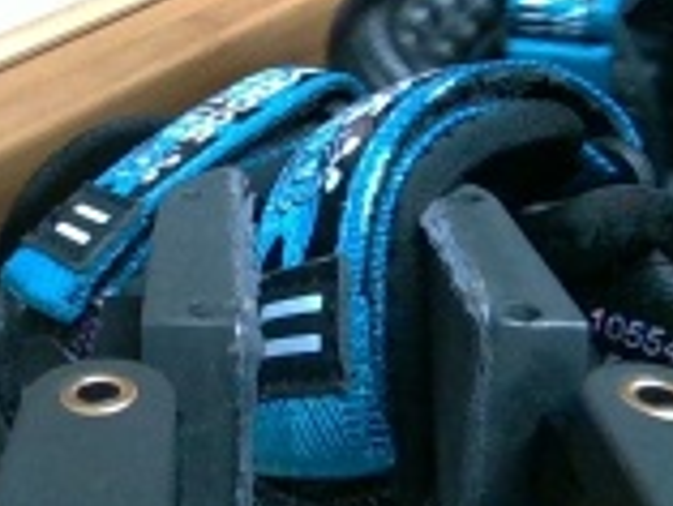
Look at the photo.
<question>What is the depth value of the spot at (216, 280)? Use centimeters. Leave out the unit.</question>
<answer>8.1</answer>
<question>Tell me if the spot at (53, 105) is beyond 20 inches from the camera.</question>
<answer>No.</answer>
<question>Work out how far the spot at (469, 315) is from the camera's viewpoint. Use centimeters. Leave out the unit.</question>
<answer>7.9</answer>
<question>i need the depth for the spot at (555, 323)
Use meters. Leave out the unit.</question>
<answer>0.076</answer>
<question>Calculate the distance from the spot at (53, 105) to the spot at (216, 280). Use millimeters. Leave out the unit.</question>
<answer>257</answer>
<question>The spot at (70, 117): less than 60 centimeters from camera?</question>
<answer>Yes.</answer>
